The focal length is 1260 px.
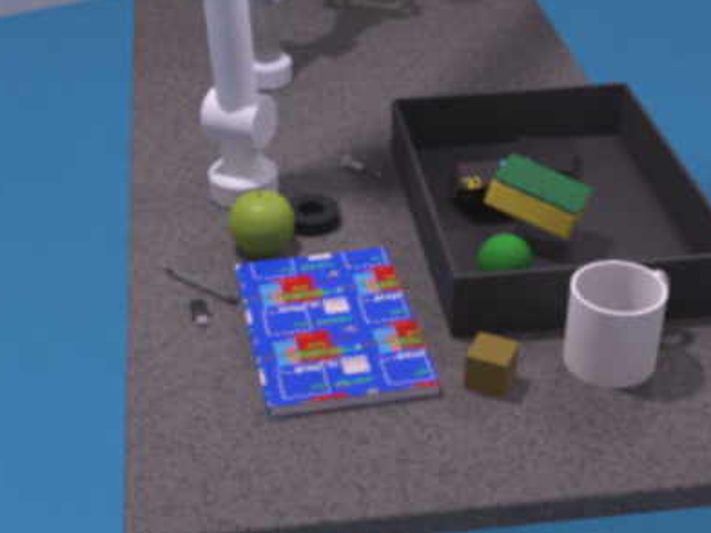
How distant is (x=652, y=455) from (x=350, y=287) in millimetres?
371

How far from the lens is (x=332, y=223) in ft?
4.789

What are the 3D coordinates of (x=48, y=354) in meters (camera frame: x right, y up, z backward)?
(-0.669, -0.191, -2.723)

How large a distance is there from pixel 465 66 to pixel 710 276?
2.128 feet

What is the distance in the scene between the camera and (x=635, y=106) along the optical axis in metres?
1.569

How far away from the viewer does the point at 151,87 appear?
1786 mm

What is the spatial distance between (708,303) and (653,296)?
104 mm

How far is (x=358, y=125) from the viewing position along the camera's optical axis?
1683 millimetres

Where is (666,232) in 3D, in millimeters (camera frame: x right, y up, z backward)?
(355, 38, -1451)

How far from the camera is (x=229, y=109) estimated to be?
1.449 metres

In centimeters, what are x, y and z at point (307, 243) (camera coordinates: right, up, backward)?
(-5.5, 2.6, -144.6)

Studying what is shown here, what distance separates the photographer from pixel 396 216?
149.3 cm

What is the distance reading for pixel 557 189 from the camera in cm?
138.5

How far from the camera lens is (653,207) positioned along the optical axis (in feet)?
4.914

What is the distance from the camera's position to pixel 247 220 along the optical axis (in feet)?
4.548
